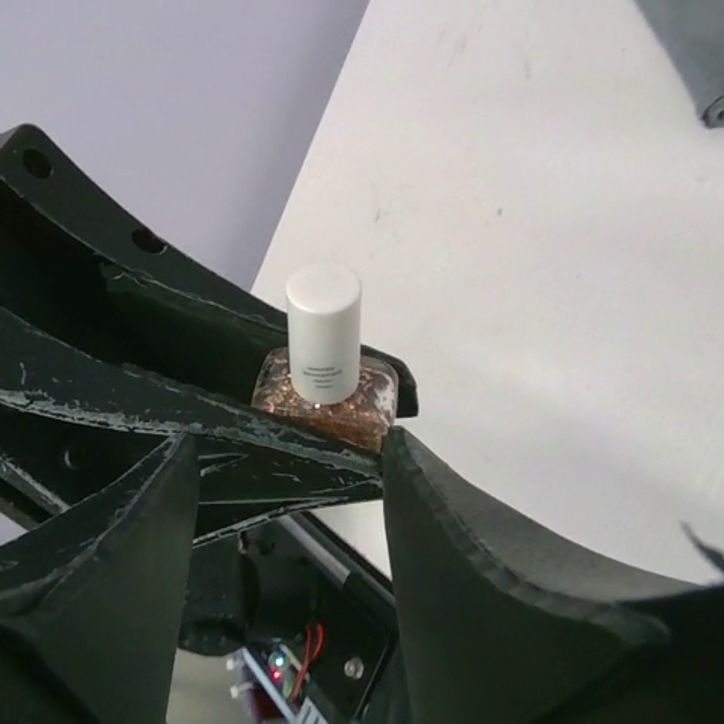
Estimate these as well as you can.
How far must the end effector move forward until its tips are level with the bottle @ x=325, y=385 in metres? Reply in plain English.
Approximately 0.008 m.

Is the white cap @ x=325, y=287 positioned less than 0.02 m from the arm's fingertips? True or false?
false

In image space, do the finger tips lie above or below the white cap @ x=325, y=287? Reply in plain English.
The finger tips appear below the white cap @ x=325, y=287 in the picture.

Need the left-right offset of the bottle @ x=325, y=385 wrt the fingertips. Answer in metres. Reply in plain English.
Something like 0.008 m to the right.

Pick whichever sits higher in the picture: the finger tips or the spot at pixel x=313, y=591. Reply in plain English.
The finger tips are higher in the picture.

